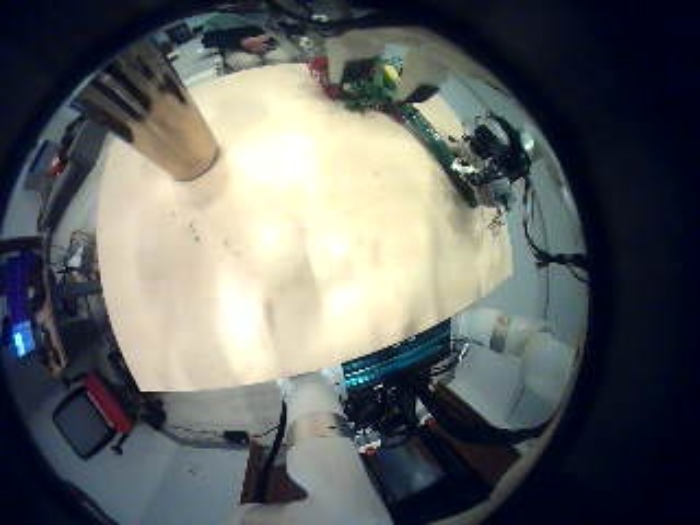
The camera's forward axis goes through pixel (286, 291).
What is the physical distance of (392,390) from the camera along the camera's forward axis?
341 millimetres

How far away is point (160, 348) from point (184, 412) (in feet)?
4.712

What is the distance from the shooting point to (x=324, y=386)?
0.914ft

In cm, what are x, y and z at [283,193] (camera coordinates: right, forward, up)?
(-0.8, 23.3, 15.4)

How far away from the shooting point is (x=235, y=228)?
23.9 centimetres

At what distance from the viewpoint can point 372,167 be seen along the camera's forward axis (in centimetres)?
22.7

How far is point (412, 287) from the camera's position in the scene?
0.256 metres

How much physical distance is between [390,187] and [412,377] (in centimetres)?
45.7

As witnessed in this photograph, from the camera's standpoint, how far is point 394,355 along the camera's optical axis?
328mm

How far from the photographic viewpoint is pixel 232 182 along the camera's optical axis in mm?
229

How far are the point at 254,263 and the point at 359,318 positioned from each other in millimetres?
195

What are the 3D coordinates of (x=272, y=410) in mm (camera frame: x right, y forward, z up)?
(-123, 1083, -915)

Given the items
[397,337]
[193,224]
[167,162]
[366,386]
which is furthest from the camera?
[366,386]

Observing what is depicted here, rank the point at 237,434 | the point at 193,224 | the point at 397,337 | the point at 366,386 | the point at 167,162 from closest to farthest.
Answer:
the point at 167,162 → the point at 193,224 → the point at 397,337 → the point at 366,386 → the point at 237,434

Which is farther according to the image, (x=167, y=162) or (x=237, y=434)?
(x=237, y=434)

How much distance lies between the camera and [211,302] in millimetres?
254

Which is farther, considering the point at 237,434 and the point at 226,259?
the point at 237,434

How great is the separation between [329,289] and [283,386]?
8.55 inches

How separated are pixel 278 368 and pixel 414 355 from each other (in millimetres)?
340

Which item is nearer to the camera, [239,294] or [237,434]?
[239,294]

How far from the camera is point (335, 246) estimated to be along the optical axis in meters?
0.246

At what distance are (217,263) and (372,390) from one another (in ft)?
1.446

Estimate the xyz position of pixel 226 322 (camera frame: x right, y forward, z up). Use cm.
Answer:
(-10.3, 25.9, -5.2)
